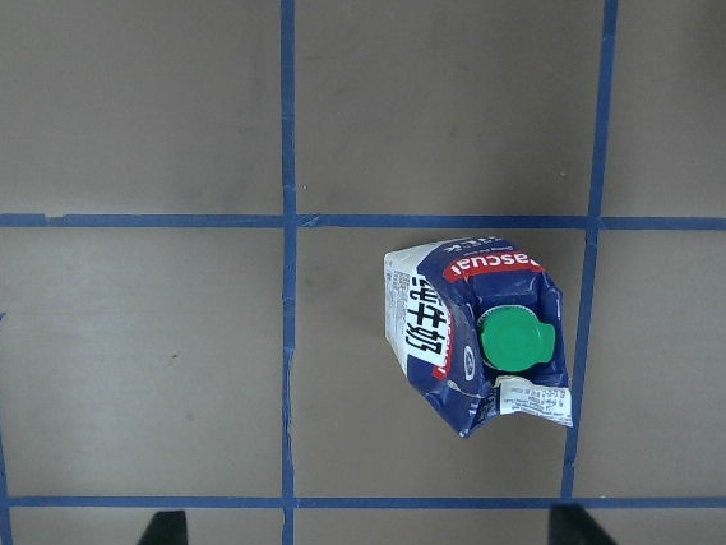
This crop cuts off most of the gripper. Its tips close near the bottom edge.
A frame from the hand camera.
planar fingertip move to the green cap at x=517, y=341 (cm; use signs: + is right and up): 8.3, 3.0
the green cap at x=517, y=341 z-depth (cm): 28.5
